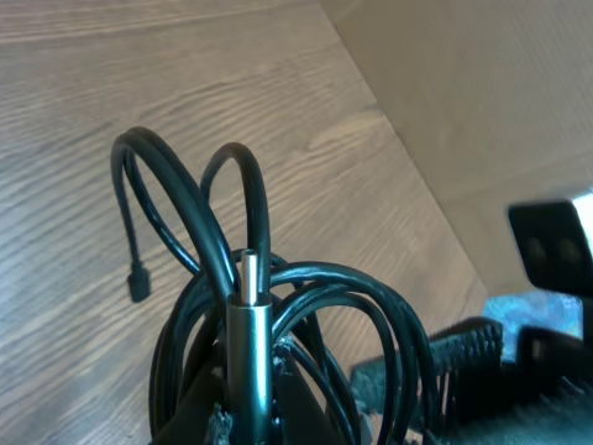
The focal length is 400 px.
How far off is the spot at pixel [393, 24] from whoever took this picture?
0.676 m
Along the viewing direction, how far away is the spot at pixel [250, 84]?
0.518 m
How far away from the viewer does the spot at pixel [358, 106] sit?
0.693 m
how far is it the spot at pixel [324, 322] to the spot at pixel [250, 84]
0.313 m
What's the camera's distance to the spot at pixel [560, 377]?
0.170 m
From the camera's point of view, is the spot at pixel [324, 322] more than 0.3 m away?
Yes
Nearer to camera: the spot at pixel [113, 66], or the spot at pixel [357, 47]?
The spot at pixel [113, 66]
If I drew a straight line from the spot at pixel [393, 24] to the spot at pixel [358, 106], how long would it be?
0.143 m
